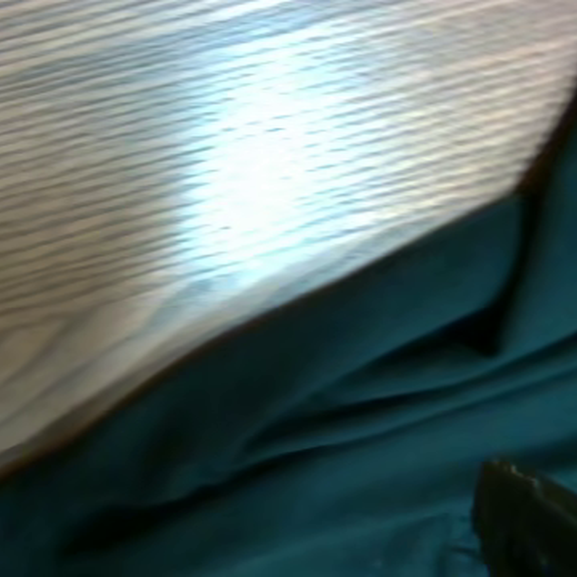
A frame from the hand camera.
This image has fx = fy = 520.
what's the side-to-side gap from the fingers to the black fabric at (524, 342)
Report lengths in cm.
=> 10.8 right
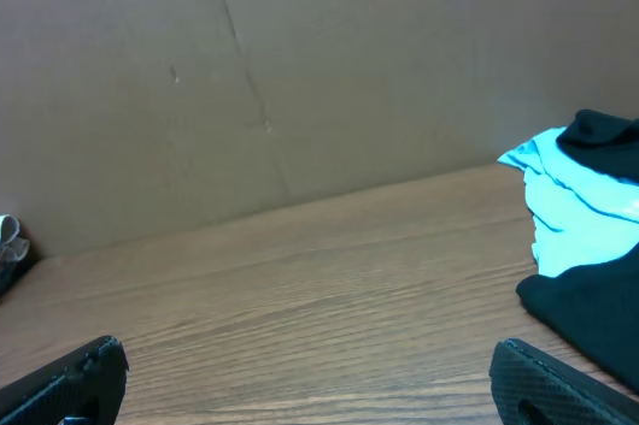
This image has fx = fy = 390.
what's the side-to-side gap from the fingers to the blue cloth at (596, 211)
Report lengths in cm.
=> 29.9 right
